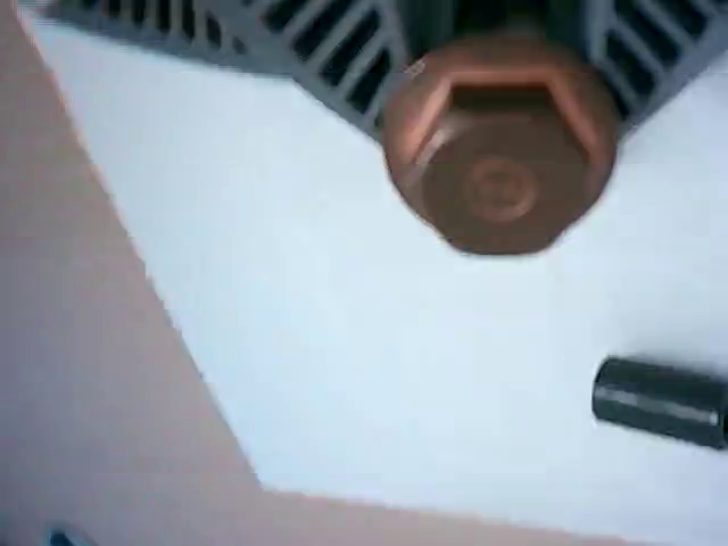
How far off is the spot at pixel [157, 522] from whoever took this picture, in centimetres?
It's about 18.6 centimetres away.

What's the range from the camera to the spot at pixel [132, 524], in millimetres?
Somewhere near 182 millimetres.

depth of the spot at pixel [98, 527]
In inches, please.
About 7.0 inches.

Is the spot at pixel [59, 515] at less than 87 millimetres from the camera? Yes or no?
No

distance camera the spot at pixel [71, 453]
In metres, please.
It's roughly 0.186 metres from the lens.

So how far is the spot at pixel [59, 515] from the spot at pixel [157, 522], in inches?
Around 1.3 inches, point to point.

